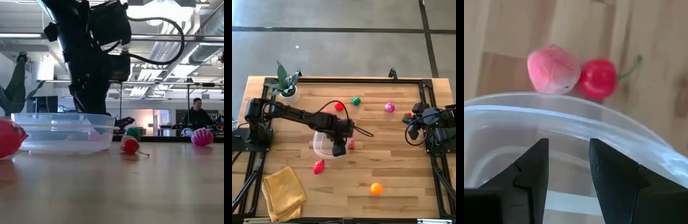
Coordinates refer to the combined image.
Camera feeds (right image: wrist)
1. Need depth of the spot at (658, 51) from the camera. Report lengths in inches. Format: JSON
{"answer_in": 6.3}
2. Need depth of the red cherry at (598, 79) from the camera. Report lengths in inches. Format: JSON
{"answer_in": 5.2}
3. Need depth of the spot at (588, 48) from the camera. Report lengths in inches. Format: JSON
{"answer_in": 5.8}
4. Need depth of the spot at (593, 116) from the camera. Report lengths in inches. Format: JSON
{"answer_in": 5.6}
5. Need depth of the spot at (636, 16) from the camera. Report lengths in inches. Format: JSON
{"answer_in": 6.1}
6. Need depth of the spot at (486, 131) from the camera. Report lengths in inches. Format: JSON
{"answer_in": 5.0}
